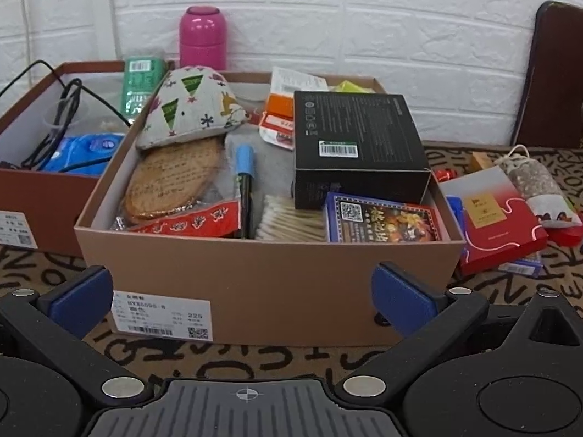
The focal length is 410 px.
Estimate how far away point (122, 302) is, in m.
0.288
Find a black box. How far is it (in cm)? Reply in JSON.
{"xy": [359, 148], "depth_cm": 29.3}
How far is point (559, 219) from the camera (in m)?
0.359
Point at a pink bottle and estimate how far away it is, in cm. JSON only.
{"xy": [203, 38], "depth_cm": 49.9}
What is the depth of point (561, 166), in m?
0.514
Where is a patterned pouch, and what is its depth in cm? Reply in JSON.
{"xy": [194, 106], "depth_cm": 38.5}
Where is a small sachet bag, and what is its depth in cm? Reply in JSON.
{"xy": [540, 181], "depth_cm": 38.9}
